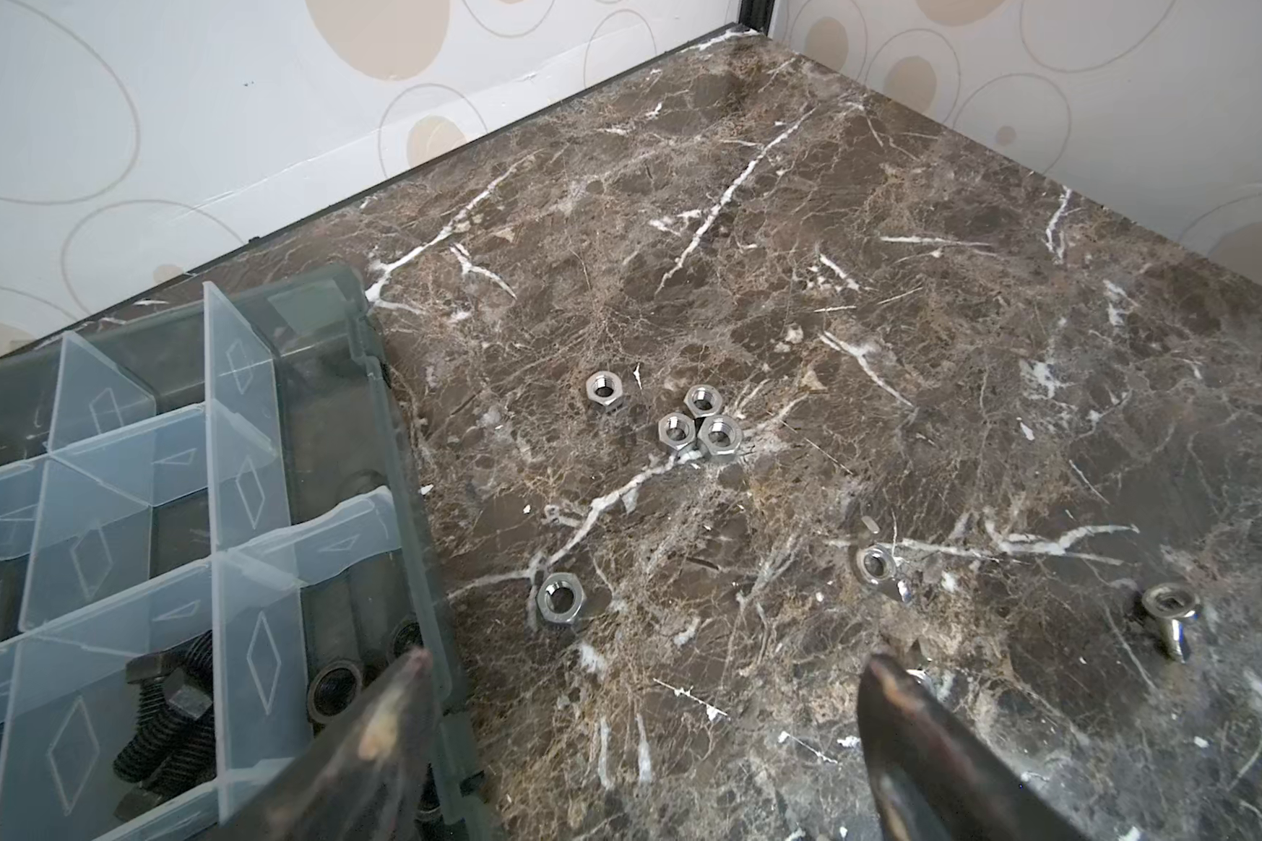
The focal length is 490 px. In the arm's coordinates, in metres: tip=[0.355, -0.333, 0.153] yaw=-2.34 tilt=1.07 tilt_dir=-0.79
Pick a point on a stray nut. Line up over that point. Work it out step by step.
Stray nut: at (677, 427)
Where the gripper would land: (636, 724)
Gap right in the picture: about 0.023 m
Gap up in the picture: about 0.139 m
Picture right, in the arm's axes = (cos(yaw), sin(yaw)) = (cos(-2.34), sin(-2.34)) = (-0.696, -0.718)
Picture up, in the arm's axes = (-sin(yaw), cos(yaw)) = (0.718, -0.696)
Move = gap right * picture right + gap up * picture up = 0.023 * (-0.696, -0.718) + 0.139 * (0.718, -0.696) = (0.084, -0.113) m
New position = tip + move = (0.355, -0.333) + (0.084, -0.113) = (0.439, -0.446) m
Length of the move = sqrt(0.084^2 + (-0.113)^2) = 0.141 m
Lined up before moving (within 0.02 m)? 0.141 >= 0.02, so no
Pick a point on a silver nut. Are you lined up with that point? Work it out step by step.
Silver nut: at (604, 384)
Where the gripper would land: (636, 724)
Gap right in the picture: about -0.020 m
Gap up in the picture: about 0.166 m
Picture right, in the arm's axes = (cos(yaw), sin(yaw)) = (cos(-2.34), sin(-2.34)) = (-0.696, -0.718)
Picture up, in the arm's axes = (-sin(yaw), cos(yaw)) = (0.718, -0.696)
Move = gap right * picture right + gap up * picture up = -0.020 * (-0.696, -0.718) + 0.166 * (0.718, -0.696) = (0.133, -0.101) m
New position = tip + move = (0.355, -0.333) + (0.133, -0.101) = (0.488, -0.434) m
Length of the move = sqrt(0.133^2 + (-0.101)^2) = 0.167 m
Lined up (within 0.02 m)? 0.167 >= 0.02, so no
